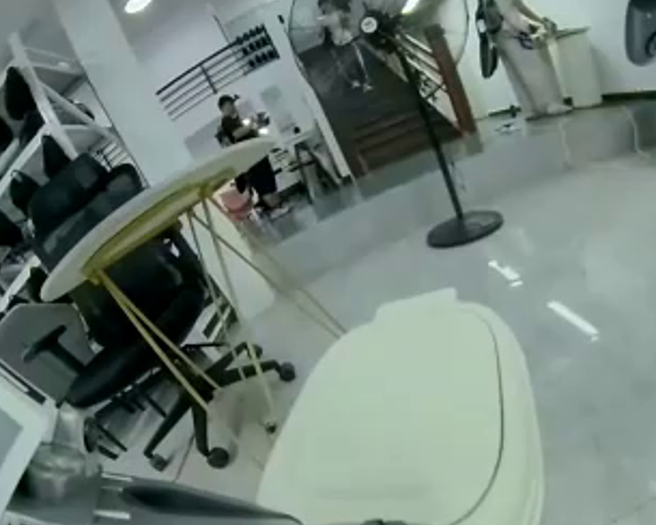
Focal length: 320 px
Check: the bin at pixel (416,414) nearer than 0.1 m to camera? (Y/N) N
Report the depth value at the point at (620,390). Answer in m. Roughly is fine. 0.5 m
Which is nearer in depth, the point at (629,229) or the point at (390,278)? The point at (629,229)
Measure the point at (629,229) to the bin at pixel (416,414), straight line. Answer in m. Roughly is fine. 1.3 m
